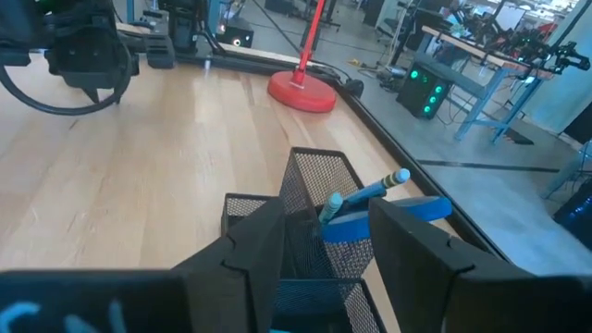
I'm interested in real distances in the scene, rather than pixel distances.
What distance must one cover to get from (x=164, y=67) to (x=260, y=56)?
0.374 metres

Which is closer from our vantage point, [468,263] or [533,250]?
[468,263]

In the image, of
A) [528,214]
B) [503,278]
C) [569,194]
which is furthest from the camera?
[569,194]

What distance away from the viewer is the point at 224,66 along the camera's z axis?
2.190ft

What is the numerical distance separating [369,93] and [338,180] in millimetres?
3638

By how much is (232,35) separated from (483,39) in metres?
2.553

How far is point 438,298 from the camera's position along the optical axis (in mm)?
64

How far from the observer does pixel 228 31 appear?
8.325 ft

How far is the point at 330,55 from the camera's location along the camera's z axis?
4.439 m

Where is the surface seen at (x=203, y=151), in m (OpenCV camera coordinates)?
(-0.123, -0.018, 0.402)

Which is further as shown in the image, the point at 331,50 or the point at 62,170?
the point at 331,50

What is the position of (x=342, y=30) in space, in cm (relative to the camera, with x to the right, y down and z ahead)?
(76.5, -220.8, 493.7)

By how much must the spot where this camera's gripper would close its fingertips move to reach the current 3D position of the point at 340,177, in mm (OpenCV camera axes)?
(31, -7, 169)

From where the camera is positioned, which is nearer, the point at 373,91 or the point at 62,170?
the point at 62,170

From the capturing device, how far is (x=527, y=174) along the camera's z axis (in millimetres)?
3044

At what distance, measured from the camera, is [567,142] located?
3.997m

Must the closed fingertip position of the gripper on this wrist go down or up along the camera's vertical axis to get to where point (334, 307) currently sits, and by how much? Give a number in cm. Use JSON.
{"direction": "down", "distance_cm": 10.1}

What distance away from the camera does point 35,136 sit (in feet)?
1.101

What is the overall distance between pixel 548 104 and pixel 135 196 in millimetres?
4948

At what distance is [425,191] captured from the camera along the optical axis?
0.462m

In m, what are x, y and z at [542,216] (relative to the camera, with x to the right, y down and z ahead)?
(1.977, 0.423, 2.390)

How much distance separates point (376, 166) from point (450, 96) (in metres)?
3.668

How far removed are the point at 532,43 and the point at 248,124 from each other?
3.616 metres

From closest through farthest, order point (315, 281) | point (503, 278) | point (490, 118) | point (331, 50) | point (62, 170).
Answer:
point (503, 278) → point (315, 281) → point (62, 170) → point (490, 118) → point (331, 50)

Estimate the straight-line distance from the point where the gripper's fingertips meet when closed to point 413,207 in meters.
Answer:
0.069

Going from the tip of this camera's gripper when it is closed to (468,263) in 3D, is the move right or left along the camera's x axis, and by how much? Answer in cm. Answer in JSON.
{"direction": "right", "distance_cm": 2.5}

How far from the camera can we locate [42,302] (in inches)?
1.39
